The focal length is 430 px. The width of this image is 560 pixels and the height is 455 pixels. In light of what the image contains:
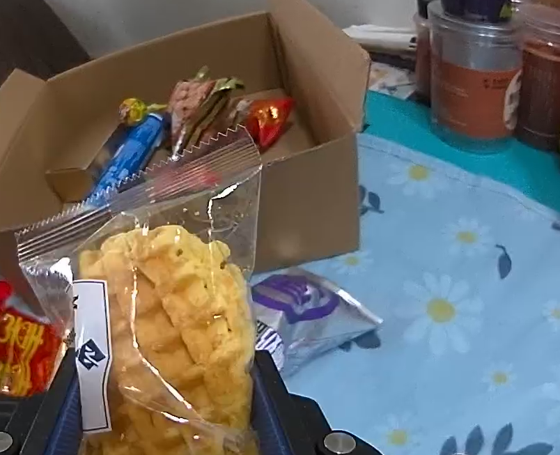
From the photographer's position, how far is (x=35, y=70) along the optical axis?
749 millimetres

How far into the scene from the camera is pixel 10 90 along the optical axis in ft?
1.045

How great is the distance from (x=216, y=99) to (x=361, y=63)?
14.2 centimetres

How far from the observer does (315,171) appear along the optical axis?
220 mm

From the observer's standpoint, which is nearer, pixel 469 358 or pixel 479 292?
pixel 469 358

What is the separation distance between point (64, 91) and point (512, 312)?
424 mm

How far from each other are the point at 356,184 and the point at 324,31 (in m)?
0.095

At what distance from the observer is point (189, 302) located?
11.1 cm

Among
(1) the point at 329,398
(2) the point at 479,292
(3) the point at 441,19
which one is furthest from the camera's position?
(3) the point at 441,19

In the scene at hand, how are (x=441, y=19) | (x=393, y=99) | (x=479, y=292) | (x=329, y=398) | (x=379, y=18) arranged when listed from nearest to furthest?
(x=329, y=398) < (x=479, y=292) < (x=441, y=19) < (x=393, y=99) < (x=379, y=18)

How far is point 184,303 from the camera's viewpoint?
111mm

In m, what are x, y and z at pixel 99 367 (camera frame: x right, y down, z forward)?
(-0.045, 0.036, 0.099)

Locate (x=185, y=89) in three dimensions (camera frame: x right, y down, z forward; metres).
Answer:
(-0.070, -0.108, 0.317)

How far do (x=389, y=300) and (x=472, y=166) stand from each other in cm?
15.4

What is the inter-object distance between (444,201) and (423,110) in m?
0.139

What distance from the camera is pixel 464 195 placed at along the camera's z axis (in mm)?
294

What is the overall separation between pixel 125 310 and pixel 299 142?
268 millimetres

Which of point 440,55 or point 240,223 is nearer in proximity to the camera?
point 240,223

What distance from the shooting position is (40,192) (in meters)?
0.310

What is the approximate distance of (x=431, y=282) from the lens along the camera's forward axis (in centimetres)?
24.6

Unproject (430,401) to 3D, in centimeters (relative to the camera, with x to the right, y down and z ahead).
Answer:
(8.0, 8.4, 19.5)

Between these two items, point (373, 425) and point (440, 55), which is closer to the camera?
point (373, 425)

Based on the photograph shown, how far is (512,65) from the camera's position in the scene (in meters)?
0.281
